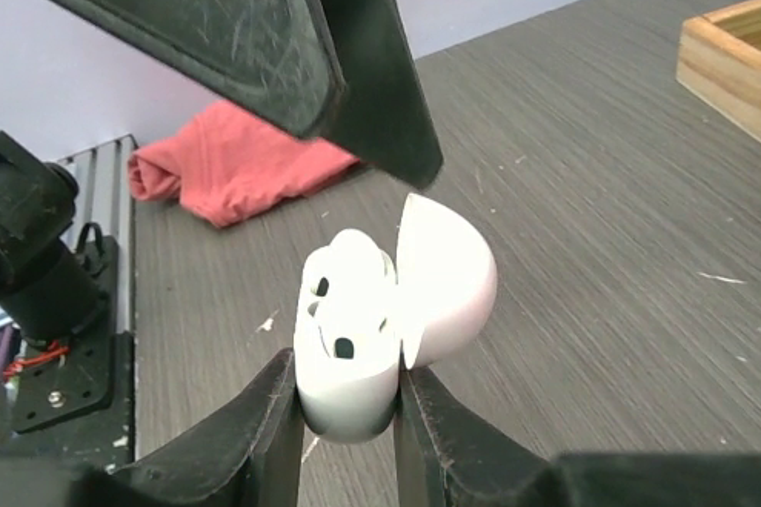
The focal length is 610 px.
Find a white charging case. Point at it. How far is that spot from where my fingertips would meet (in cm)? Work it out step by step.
Where the fingertips would meet: at (348, 363), depth ≈ 14.9 cm
White charging case: at (371, 314), depth ≈ 11.5 cm
Forward = object depth − fingertip depth = 11.5 − 14.9 = -3.4 cm
Right of the fingertips ≈ 0.5 cm
Down from the fingertips ≈ -1.3 cm
Total distance = √(forward² + right² + down²) = √((-3.4)² + 0.5² + (-1.3)²) = 3.7 cm
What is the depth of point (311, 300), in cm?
12.3
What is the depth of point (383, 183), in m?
0.514
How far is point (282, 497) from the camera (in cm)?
10.3
